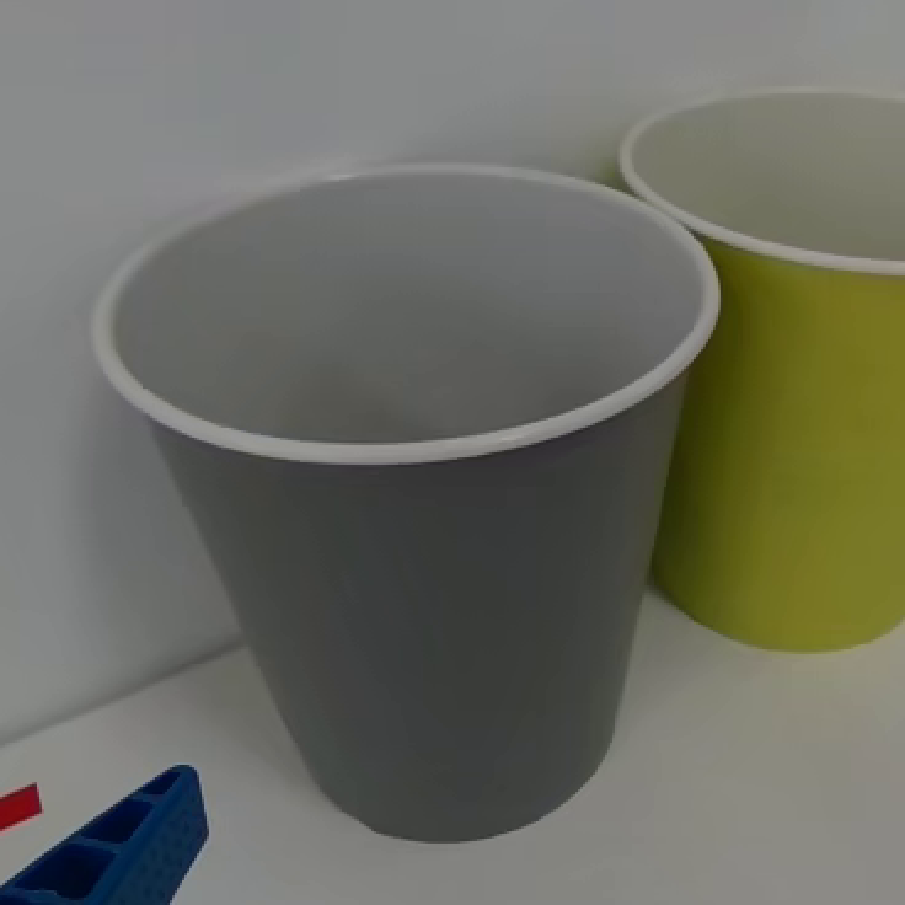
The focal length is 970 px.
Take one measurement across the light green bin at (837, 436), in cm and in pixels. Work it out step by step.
Actual size: about 27.0 cm
Opposite edges: (859, 95), (902, 617)
Size in the image = sqrt((902 - 859)^2 + (617 - 95)^2) = 524 px
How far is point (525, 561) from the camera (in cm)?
30.4
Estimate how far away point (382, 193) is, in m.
0.41
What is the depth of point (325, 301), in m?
0.42
